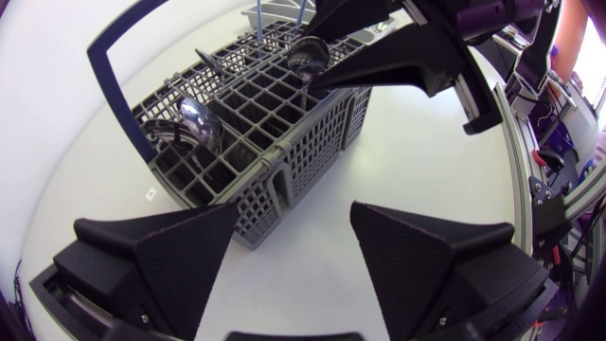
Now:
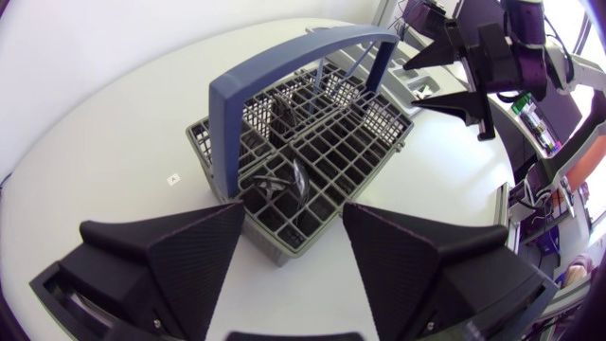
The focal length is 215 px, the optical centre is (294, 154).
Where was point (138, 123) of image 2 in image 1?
[109, 158]
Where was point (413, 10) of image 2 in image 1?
out of view
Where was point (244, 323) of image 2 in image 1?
[265, 322]
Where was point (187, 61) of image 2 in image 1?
[140, 85]
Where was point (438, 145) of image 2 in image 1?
hidden
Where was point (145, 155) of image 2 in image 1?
[121, 183]
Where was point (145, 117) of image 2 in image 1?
[114, 150]
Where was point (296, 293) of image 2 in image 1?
[311, 268]
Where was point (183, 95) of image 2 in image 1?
hidden
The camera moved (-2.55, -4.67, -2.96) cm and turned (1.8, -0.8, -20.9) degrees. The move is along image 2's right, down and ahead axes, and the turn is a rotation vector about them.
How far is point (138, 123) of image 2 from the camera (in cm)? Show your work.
Same point in image 1: (109, 158)
Lens distortion: too large to triangulate
Estimated depth ~ 31.8 cm
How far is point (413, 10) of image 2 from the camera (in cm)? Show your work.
Same point in image 1: out of view, so can't triangulate
Estimated depth ~ 98.4 cm
